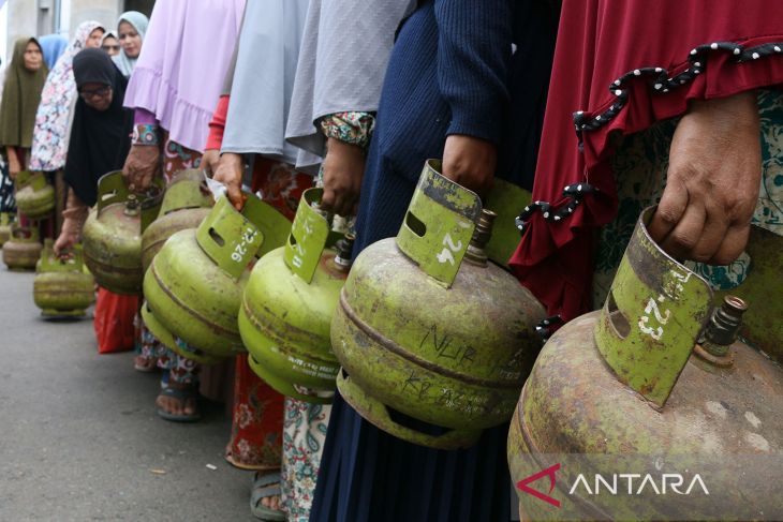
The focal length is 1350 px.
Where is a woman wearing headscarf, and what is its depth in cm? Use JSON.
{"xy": [60, 116], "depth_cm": 502.6}
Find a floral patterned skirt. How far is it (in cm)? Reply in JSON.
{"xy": [249, 386], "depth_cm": 270.5}
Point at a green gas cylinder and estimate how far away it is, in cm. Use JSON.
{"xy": [434, 324], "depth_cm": 170.9}
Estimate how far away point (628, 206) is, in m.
1.70
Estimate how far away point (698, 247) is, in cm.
153.6
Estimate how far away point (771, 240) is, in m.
1.57
